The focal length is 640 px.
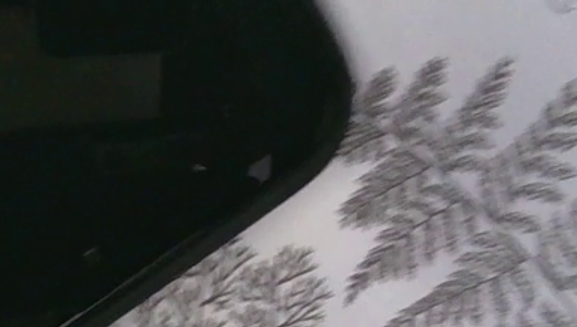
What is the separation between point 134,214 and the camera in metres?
0.098

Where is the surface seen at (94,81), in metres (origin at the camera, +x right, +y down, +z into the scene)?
(-0.028, -0.012, 0.088)

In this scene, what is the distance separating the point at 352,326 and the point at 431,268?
0.057 feet

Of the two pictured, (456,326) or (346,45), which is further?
(456,326)

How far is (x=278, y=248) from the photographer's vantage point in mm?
107

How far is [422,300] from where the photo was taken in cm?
11.9

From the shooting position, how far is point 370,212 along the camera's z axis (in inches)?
4.35

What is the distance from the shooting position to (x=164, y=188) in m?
0.098

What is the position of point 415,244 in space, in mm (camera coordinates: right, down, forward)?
(22, 14, 115)

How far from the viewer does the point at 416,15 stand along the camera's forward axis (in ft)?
0.339

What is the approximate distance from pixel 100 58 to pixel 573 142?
8.2 centimetres

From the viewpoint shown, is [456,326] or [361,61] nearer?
[361,61]

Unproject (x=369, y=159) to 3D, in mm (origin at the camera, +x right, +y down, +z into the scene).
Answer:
(13, -1, 108)

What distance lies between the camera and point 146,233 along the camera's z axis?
0.100m

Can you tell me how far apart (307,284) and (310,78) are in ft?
0.116

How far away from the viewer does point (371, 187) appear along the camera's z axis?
10.9cm

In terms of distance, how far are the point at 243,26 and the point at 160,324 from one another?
0.050 meters

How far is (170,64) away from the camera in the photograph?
93mm

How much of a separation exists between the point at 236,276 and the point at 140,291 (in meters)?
0.016

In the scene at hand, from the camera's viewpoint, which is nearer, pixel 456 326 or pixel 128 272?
pixel 128 272
